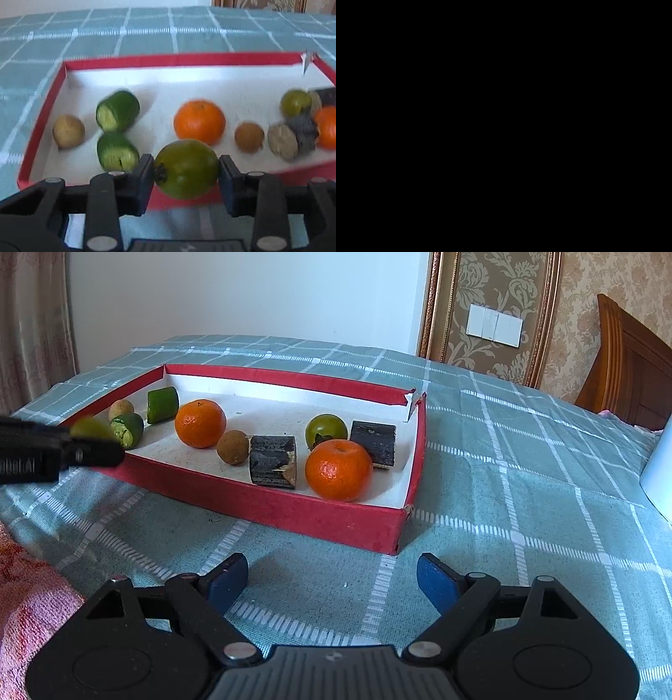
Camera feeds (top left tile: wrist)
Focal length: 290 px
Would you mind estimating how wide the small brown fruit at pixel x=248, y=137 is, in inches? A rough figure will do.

1 in

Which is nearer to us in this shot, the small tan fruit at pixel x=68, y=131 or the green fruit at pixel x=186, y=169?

the green fruit

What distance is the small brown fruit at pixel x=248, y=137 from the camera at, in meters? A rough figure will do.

0.24 m

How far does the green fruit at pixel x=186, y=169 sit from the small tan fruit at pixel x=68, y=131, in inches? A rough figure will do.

5 in

